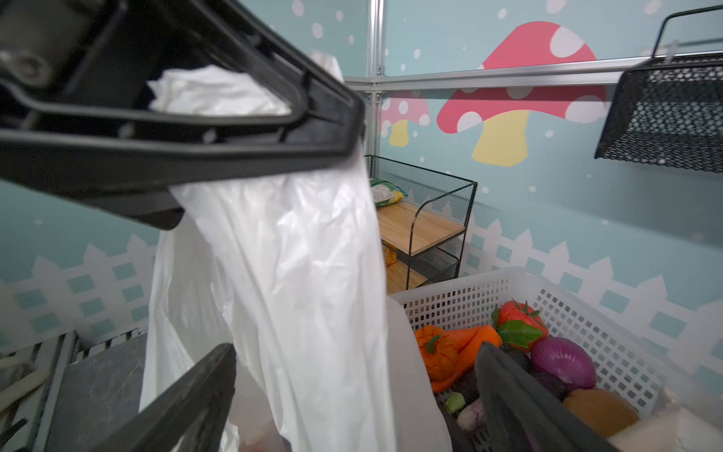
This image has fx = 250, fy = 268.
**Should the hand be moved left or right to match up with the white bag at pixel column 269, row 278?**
left

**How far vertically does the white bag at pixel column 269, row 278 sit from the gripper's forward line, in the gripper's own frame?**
up 0.05 meters

